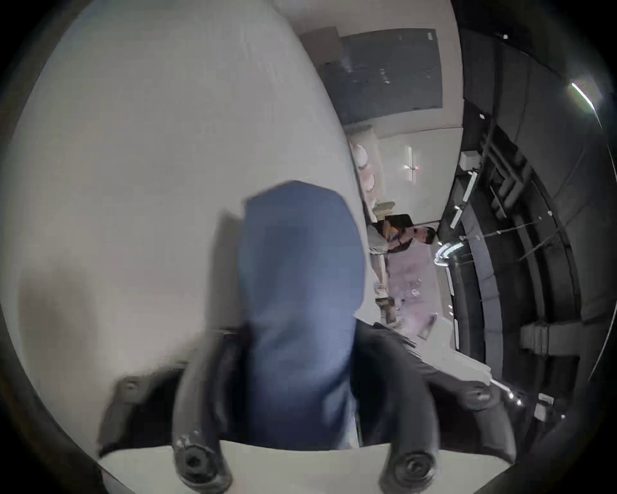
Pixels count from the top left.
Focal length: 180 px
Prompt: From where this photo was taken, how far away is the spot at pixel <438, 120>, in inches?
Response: Somewhere near 85.6 inches.

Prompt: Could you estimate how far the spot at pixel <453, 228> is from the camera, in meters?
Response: Around 4.054 meters.

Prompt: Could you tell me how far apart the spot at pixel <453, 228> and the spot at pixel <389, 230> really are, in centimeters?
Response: I'd say 383.4 centimeters.

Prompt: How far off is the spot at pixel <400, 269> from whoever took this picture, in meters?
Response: Approximately 7.359 meters.

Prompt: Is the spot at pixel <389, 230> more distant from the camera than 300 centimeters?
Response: no

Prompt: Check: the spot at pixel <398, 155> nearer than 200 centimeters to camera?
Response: no

